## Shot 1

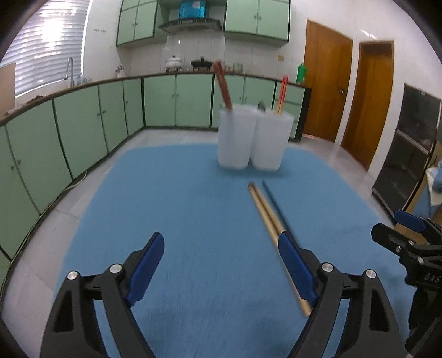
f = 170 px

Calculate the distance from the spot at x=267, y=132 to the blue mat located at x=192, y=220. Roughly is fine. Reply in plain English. Somewhere around 0.21 meters.
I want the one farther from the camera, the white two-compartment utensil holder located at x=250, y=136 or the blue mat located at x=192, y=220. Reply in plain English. The white two-compartment utensil holder is the more distant one.
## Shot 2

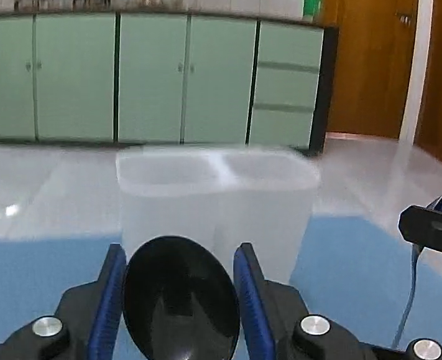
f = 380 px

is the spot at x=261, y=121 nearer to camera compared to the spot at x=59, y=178 no
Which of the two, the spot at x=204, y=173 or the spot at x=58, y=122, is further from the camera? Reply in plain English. Looks like the spot at x=58, y=122.
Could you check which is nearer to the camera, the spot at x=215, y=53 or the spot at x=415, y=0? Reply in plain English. The spot at x=215, y=53 is closest.
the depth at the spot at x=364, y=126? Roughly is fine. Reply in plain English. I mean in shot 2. Approximately 2.72 meters.
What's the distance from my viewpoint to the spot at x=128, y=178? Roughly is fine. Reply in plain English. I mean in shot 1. It's roughly 0.30 meters from the lens.
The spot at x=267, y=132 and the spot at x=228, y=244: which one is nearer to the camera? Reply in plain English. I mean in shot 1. The spot at x=228, y=244 sits closer.
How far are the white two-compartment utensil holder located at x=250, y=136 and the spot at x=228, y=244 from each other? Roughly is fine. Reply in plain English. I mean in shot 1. My estimate is 0.20 meters.
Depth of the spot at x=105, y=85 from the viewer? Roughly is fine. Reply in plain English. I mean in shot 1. It's about 1.05 meters away.
